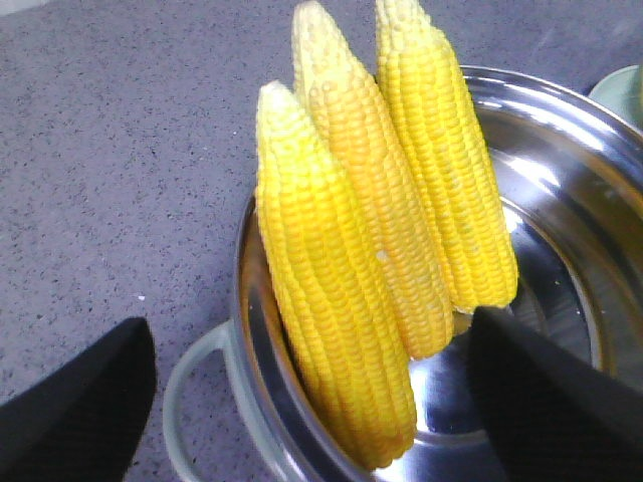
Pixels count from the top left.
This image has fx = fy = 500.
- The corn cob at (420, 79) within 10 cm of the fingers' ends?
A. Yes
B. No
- B. No
